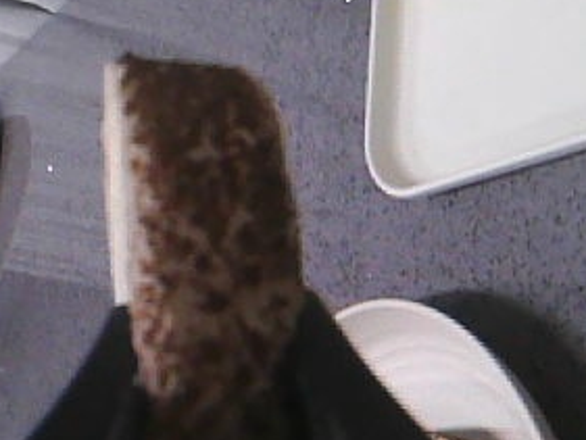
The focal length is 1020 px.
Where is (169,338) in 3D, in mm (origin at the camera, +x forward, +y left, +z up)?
(95, 11, -11)

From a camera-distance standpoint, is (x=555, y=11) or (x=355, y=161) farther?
(x=355, y=161)

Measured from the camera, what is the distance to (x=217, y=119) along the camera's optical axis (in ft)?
0.341

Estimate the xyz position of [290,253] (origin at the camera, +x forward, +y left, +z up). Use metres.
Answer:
(0.103, 0.000, -0.003)

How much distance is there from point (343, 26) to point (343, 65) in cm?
2.3

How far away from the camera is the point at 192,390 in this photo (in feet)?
0.309

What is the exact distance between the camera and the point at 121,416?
0.290ft

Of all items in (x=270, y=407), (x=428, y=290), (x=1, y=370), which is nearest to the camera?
(x=270, y=407)

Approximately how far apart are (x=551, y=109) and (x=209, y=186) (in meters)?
0.280

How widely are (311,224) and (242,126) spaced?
1.232ft

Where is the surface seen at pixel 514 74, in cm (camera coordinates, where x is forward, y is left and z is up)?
(38.2, -8.1, 5.4)

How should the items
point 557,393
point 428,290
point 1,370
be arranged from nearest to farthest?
point 557,393 < point 428,290 < point 1,370

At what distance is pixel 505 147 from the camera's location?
376mm

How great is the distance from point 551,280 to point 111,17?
0.550 metres

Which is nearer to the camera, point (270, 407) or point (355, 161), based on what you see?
point (270, 407)

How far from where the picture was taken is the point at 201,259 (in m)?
0.098

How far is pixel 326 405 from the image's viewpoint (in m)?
0.090

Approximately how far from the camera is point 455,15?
42.0 centimetres

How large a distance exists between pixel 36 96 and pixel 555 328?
71.8cm

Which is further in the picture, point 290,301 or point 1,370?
point 1,370

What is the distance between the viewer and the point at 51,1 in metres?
0.950

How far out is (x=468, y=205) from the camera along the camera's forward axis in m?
0.390

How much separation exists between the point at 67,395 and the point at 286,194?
0.029 m
